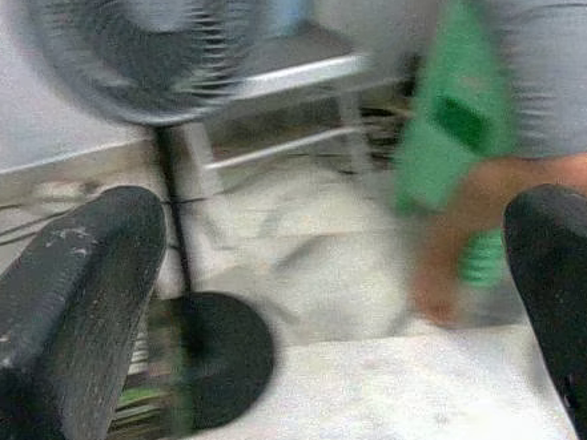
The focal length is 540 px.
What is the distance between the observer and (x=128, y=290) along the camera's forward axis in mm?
85

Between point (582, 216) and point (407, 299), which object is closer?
point (582, 216)

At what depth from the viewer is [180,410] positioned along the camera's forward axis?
0.891 m

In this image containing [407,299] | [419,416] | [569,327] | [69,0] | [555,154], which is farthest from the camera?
[407,299]

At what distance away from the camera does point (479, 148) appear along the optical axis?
3.424ft

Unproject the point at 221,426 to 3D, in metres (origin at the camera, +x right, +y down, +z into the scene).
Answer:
(-0.117, 0.335, 0.909)

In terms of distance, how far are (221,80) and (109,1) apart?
13.2 centimetres

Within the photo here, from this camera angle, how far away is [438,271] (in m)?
1.057

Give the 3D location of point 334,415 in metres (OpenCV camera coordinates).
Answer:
(0.068, 0.325, 0.927)

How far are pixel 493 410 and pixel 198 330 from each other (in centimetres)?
52.0

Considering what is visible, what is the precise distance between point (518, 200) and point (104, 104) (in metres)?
0.503

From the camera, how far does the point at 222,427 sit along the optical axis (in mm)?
911

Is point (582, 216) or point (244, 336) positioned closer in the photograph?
point (582, 216)

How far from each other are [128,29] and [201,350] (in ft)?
1.992

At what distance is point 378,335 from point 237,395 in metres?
0.286

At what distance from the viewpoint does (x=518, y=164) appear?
820 mm

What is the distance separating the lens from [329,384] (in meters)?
0.964

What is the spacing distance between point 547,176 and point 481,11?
304 millimetres

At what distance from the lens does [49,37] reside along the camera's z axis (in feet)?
1.630

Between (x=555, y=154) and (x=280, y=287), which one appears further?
(x=280, y=287)

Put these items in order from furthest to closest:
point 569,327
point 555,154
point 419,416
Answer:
1. point 419,416
2. point 555,154
3. point 569,327

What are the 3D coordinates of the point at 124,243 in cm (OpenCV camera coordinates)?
(-2.5, 0.3, 8.1)

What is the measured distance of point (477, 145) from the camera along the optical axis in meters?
1.052
